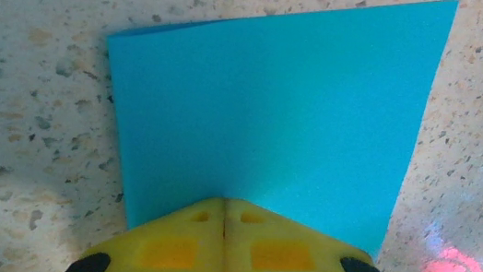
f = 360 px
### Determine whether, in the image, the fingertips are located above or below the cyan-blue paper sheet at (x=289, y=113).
below

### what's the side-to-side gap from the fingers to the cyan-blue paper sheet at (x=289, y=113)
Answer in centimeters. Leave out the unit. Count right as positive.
1.6

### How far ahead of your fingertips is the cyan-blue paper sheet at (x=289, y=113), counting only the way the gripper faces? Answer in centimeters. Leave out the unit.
0.8

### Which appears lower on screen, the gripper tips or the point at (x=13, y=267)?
the point at (x=13, y=267)

